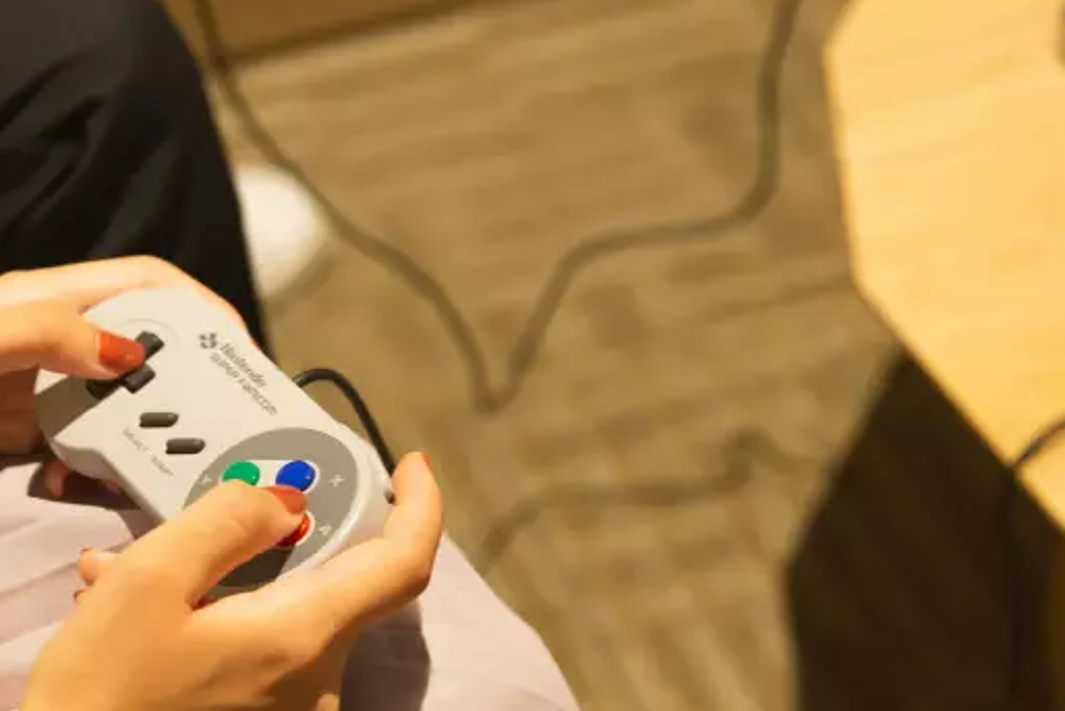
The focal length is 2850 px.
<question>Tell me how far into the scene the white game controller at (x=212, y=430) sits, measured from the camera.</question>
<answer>962 millimeters</answer>
